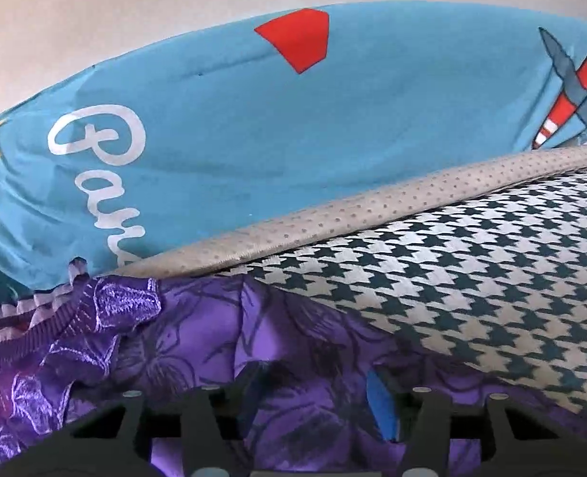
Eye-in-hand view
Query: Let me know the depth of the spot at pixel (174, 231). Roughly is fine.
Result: 274mm
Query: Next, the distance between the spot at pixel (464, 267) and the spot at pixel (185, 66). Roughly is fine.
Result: 246mm
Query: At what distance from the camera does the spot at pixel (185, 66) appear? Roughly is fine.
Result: 243mm
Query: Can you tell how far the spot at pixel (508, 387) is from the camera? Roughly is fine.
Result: 137mm
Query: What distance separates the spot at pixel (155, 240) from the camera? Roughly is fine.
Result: 273mm
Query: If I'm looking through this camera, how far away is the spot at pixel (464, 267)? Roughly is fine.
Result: 215mm
